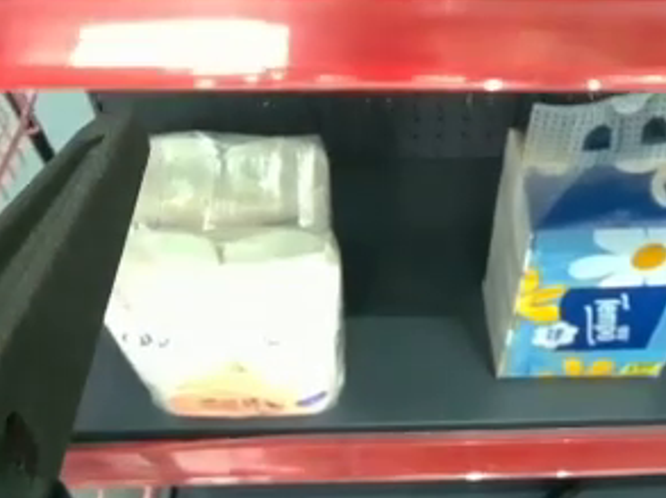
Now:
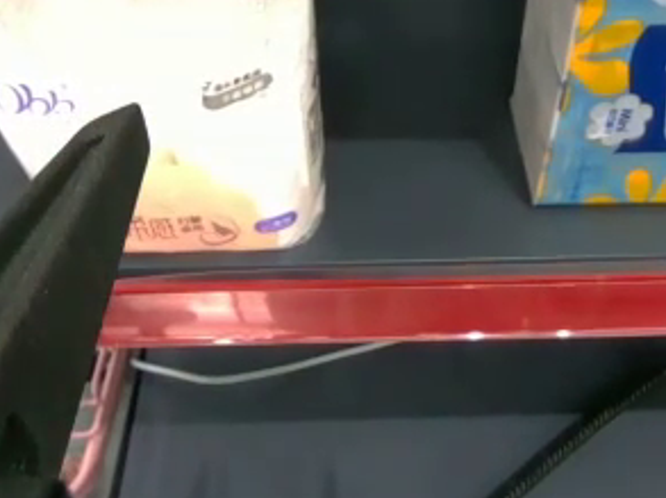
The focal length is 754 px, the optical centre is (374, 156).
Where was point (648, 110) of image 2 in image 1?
[575, 329]
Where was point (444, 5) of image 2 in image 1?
[435, 191]
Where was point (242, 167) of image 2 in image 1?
[289, 371]
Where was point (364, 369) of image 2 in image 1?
hidden
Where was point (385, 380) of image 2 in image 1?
hidden
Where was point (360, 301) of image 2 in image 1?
[370, 453]
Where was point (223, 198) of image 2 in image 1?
[275, 388]
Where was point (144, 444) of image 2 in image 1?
out of view
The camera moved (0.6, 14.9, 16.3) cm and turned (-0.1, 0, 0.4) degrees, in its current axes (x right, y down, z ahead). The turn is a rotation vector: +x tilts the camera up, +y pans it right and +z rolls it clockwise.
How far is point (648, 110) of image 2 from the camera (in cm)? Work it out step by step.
Same point in image 1: (575, 329)
Lens distortion: small
Corrected for the turn = (575, 329) rotated by (0.1, 0, -0.4) degrees = (576, 326)
Parallax in y = 326 - 110 = 216 px
Pixels from centre = 326 - 156 = 170 px
Depth = (focal length · move down - pixels from centre · move ahead) / parallax = (754 · 14.9 - 170 · 16.3) / 216 = (11234.6 - 2771) / 216 = 8463.6 / 216 = 39.2 cm
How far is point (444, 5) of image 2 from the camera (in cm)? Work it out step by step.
Same point in image 1: (435, 191)
Lens distortion: small
Corrected for the turn = (435, 191) rotated by (0.1, 0, -0.4) degrees = (435, 189)
Parallax in y = 189 - 5 = 184 px
Pixels from centre = 189 - 156 = 33 px
Depth = (focal length · move down - pixels from centre · move ahead) / parallax = (754 · 14.9 - 33 · 16.3) / 184 = (11234.6 - 537.9) / 184 = 10696.7 / 184 = 58.1 cm
